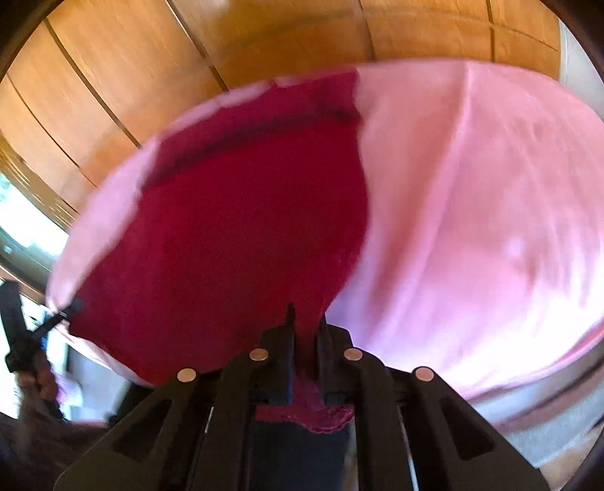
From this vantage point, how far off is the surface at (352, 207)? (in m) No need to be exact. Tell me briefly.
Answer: Close to 0.19 metres.
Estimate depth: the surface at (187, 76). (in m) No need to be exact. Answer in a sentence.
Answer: It's 0.42 metres away.
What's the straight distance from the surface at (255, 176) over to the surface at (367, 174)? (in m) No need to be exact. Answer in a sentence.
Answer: I get 0.12 metres.
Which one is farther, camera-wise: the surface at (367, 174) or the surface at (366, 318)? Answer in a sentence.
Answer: It would be the surface at (367, 174).
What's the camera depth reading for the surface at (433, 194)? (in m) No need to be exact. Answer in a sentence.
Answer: I'd estimate 0.17 metres.
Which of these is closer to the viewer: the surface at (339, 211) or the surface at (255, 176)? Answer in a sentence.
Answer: The surface at (339, 211) is nearer the lens.
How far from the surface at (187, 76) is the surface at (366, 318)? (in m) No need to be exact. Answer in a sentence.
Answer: It's about 0.67 metres.
